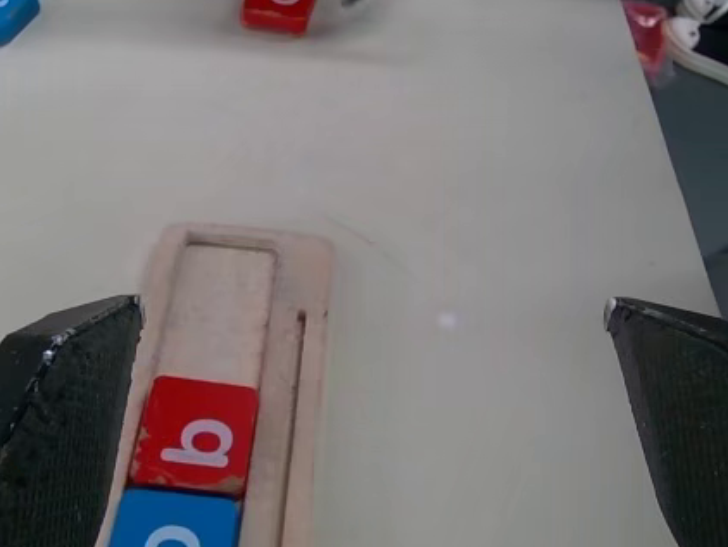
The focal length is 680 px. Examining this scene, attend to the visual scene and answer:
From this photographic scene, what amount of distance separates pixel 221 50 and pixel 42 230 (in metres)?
0.115

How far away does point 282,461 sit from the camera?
191 mm

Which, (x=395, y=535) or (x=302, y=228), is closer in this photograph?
(x=395, y=535)

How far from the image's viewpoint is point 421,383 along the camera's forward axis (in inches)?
8.43

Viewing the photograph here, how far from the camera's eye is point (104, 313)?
0.087m

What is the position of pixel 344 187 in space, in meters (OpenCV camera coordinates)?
(-0.008, -0.032, 0.256)

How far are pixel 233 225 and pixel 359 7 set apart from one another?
0.143 m

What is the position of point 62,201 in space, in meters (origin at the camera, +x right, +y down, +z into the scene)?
(-0.107, -0.026, 0.235)

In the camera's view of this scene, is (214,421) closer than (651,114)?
Yes

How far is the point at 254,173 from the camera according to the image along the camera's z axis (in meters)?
0.254

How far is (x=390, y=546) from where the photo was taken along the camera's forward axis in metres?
0.186

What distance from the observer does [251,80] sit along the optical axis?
0.282m

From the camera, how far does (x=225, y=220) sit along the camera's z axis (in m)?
0.239

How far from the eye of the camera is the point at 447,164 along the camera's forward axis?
270 mm

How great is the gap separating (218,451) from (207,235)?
0.259 ft

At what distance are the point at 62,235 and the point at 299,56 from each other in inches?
5.14

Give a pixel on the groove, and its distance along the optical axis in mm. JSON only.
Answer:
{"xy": [225, 297], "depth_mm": 218}

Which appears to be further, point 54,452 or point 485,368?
point 485,368
